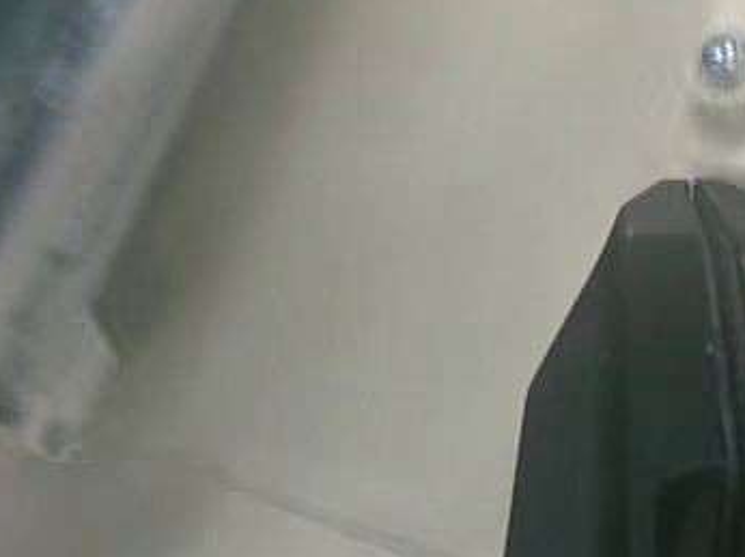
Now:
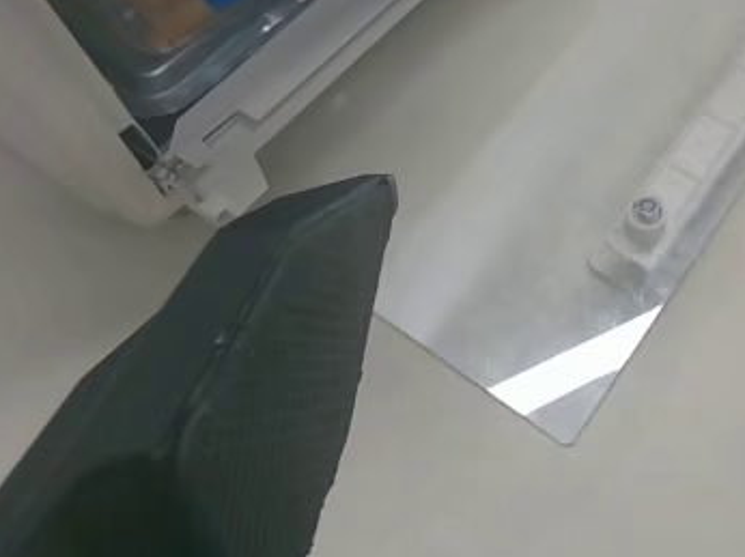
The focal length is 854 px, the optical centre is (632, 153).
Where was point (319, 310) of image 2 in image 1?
on the gripper
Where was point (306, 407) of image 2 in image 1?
on the gripper
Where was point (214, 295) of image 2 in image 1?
on the gripper
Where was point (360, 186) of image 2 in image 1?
on the gripper
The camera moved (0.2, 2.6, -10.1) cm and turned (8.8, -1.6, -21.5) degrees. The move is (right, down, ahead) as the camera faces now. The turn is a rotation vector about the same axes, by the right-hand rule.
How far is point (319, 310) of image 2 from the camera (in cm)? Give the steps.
Match in image 1: it moves with the camera, so can't triangulate
Depth by eye ~ 7.8 cm
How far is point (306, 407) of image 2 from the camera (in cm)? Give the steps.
Match in image 1: it moves with the camera, so can't triangulate
Depth by eye ~ 7.4 cm
